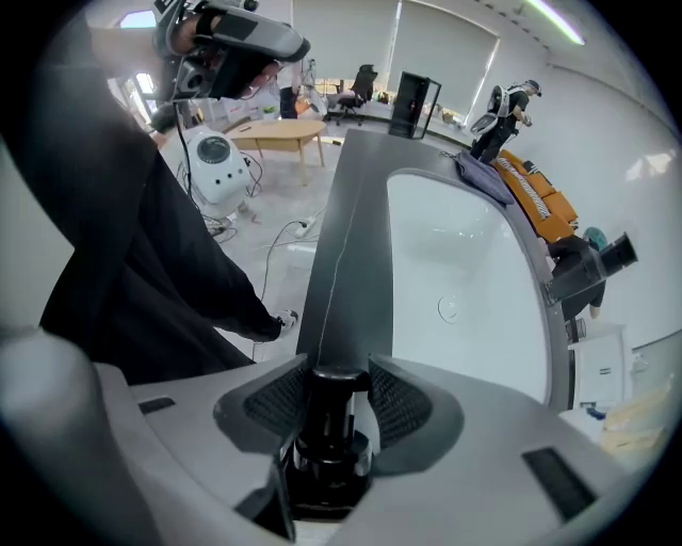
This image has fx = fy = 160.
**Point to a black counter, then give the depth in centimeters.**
357,246, 16.9 centimetres

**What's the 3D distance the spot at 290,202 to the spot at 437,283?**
About 122.8 centimetres.

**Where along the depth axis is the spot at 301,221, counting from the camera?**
Estimated at 107.8 centimetres.

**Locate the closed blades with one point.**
No closed blades in view, so I can't say.

